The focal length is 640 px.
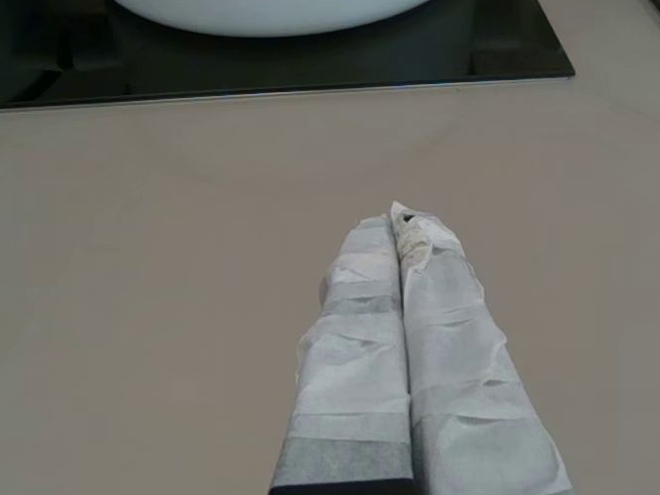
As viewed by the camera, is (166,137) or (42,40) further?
(42,40)

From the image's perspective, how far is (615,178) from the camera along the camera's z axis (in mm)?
332

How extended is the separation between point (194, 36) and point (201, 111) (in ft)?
0.284

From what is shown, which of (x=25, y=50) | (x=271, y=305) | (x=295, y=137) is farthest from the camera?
(x=25, y=50)

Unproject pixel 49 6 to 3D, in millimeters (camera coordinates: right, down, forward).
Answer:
(-212, -183, 492)

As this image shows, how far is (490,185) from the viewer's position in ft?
1.092

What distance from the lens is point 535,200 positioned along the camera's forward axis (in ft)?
1.065

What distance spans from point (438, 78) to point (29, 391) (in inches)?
11.18

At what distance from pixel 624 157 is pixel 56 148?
31.8 centimetres

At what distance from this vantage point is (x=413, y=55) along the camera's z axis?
1.355 feet

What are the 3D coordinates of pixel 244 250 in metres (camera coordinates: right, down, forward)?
(-0.041, 0.002, 0.312)

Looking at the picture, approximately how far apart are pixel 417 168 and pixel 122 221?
0.157 m

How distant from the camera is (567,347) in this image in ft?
0.870

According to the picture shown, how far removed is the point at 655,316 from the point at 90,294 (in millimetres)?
255

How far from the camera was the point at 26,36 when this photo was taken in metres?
0.464

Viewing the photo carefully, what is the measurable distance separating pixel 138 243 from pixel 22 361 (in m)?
0.077

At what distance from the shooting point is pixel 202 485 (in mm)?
234

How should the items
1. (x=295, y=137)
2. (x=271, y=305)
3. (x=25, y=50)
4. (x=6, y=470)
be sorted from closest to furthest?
1. (x=6, y=470)
2. (x=271, y=305)
3. (x=295, y=137)
4. (x=25, y=50)

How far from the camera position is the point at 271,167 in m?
0.352

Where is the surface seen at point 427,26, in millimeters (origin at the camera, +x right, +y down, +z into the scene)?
(67, -150, 436)

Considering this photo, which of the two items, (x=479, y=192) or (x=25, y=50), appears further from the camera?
(x=25, y=50)

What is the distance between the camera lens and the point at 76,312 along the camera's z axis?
0.292 m
